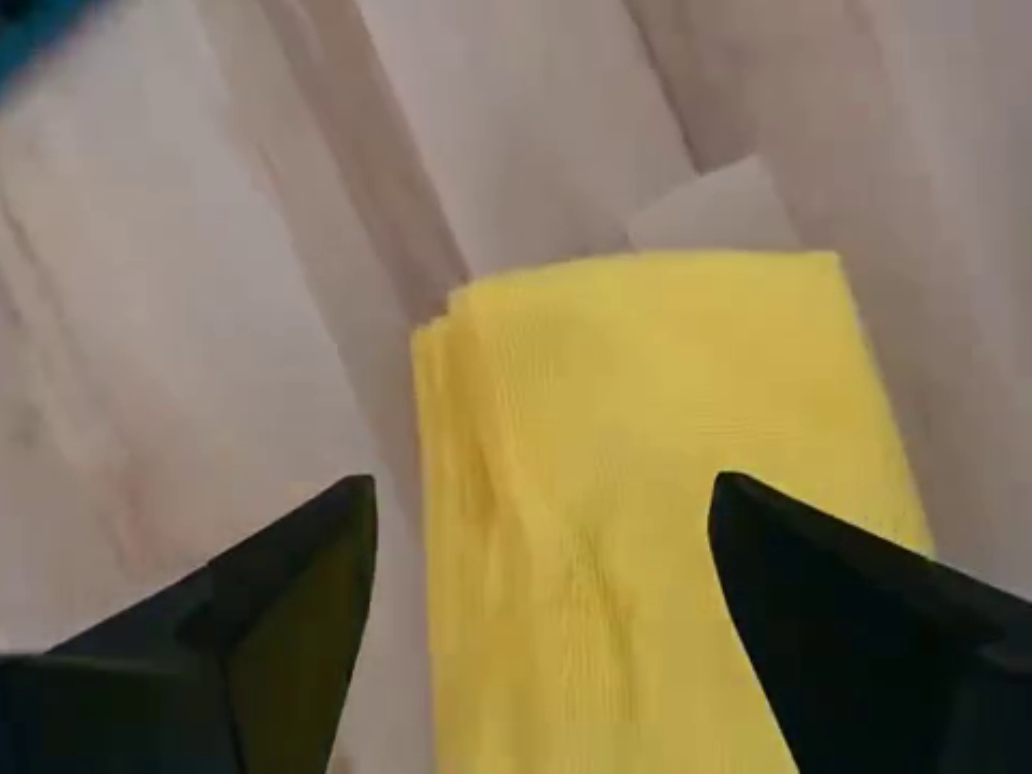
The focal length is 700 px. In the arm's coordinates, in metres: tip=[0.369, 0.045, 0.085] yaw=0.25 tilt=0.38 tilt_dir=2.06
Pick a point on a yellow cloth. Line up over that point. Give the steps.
Yellow cloth: pixel (626, 377)
Going straight down, the gripper lands at: (554, 460)
Offset right in the image ≈ 0.019 m
Offset up in the image ≈ 0.022 m
Image right, in the arm's axes = (cos(yaw), sin(yaw)) = (cos(0.25), sin(0.25)) = (0.969, 0.247)
Image up, in the arm's axes = (-sin(yaw), cos(yaw)) = (-0.247, 0.969)
Move = offset right × image right + offset up × image up = 0.019 × (0.969, 0.247) + 0.022 × (-0.247, 0.969) = (0.013, 0.026) m
New position = tip + move = (0.369, 0.045) + (0.013, 0.026) = (0.382, 0.071) m
Length of the move = √(0.013² + 0.026²) = 0.029 m
Already lined up (within 0.02 m)? 0.029 ≥ 0.02, so no
